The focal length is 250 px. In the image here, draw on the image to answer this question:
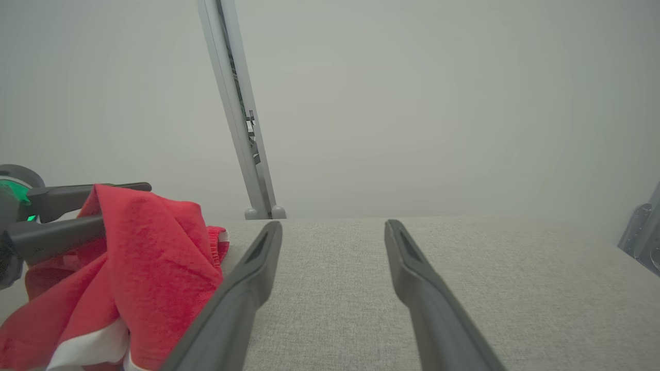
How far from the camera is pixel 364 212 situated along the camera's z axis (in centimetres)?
68.3

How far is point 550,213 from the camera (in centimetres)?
60.5

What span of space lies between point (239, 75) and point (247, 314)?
608 millimetres

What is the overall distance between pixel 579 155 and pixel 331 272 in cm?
62.8

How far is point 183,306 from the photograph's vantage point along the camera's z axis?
0.170 m

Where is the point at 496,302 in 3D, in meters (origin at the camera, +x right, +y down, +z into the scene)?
(0.147, 0.103, 0.219)

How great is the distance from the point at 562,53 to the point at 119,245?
2.360ft

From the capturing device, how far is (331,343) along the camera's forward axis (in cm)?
19.5

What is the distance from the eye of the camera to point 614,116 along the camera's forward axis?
497mm

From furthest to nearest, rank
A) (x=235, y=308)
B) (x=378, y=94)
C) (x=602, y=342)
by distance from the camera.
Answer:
(x=378, y=94), (x=602, y=342), (x=235, y=308)

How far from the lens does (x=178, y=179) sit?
0.696 metres

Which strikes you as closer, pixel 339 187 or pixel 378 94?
pixel 378 94

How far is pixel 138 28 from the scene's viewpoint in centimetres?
53.8

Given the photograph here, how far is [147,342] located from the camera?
15.2cm

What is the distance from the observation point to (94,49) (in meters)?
0.562

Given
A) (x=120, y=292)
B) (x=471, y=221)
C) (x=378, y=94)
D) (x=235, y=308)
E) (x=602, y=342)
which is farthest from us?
(x=378, y=94)

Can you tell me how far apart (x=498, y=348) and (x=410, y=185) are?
474 millimetres

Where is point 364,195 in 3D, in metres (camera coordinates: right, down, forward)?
(0.091, 0.027, 0.663)

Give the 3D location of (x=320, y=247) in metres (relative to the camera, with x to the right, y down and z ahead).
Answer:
(-0.011, 0.079, 0.321)

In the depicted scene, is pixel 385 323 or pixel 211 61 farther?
pixel 211 61

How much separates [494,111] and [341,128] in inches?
12.94

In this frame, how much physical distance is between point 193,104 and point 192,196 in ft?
0.846
